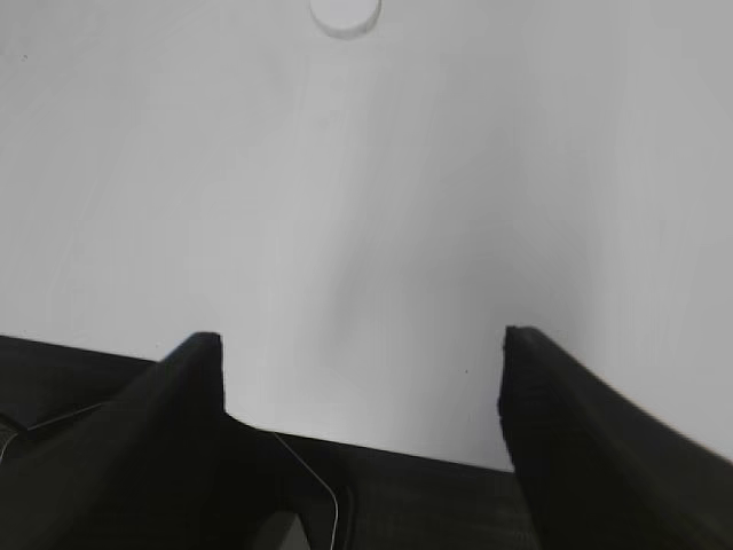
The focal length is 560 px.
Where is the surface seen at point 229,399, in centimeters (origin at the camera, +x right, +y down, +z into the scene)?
(-7.1, 7.3, 28.5)

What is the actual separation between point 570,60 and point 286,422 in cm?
24.6

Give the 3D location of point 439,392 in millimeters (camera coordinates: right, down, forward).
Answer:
(35, 70, 284)

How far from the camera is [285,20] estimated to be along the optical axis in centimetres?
31.9

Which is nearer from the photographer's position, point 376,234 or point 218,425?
point 218,425

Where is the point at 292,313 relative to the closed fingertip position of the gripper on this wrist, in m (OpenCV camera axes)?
(-0.039, 0.005, 0.170)

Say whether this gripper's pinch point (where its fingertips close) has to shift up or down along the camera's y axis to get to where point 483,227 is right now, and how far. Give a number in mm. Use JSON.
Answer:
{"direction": "up", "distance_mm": 39}

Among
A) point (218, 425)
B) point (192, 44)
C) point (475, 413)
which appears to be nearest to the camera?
point (218, 425)

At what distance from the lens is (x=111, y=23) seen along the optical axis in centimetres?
32.1

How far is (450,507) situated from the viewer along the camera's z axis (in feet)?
3.392

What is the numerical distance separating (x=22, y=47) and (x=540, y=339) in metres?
0.338

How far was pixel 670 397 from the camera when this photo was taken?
0.281 metres

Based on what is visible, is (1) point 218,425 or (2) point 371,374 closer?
(1) point 218,425

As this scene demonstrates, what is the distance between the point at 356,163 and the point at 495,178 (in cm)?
7.5

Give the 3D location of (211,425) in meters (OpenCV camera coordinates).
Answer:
(-0.031, 0.034, 0.111)

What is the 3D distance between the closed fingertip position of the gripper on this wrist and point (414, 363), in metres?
0.170

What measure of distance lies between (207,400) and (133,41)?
0.905ft

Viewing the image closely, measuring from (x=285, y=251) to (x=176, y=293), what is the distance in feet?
0.198

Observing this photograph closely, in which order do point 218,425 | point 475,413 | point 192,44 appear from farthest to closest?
1. point 192,44
2. point 475,413
3. point 218,425

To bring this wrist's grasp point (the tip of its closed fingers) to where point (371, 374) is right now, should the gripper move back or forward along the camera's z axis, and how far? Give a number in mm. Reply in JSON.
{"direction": "forward", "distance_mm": 165}

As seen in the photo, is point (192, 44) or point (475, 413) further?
point (192, 44)

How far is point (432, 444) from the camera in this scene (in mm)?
280

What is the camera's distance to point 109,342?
0.955ft

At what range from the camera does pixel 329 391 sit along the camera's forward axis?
285mm

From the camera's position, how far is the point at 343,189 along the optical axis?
30.2 cm

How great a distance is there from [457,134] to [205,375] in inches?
9.08

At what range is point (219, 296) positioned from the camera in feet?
0.964
